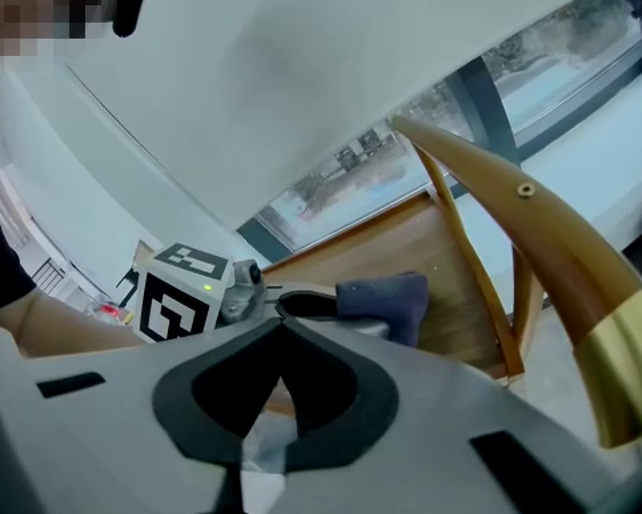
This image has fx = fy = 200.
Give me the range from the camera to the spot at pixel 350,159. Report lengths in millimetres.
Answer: About 840 millimetres from the camera.
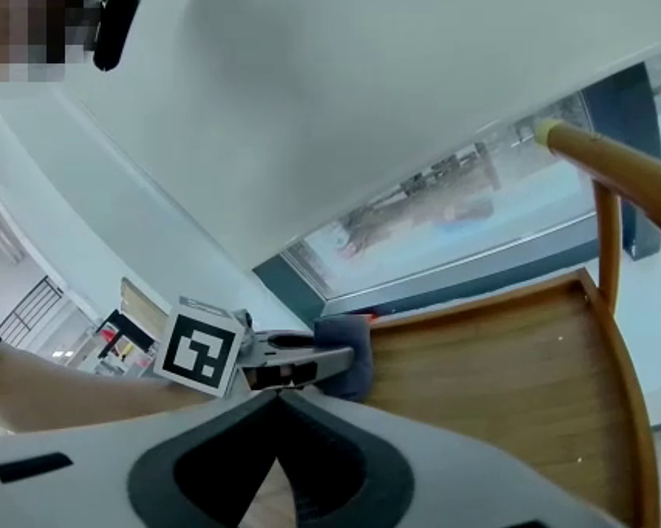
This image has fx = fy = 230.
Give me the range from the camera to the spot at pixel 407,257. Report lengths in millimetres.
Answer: About 771 millimetres from the camera.
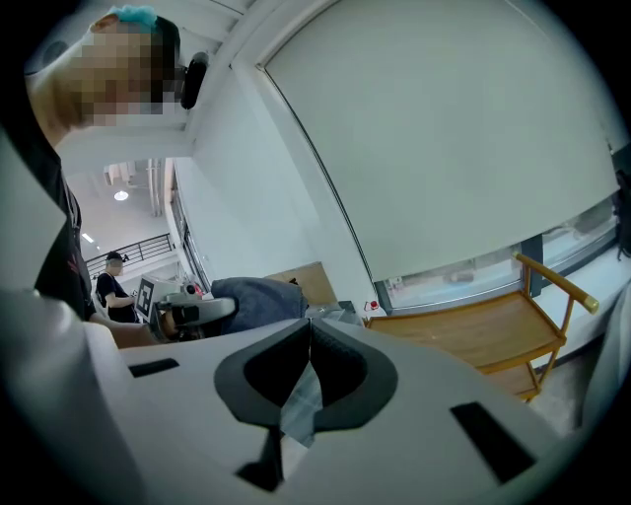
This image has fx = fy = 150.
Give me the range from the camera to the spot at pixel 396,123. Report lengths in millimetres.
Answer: About 508 millimetres from the camera.
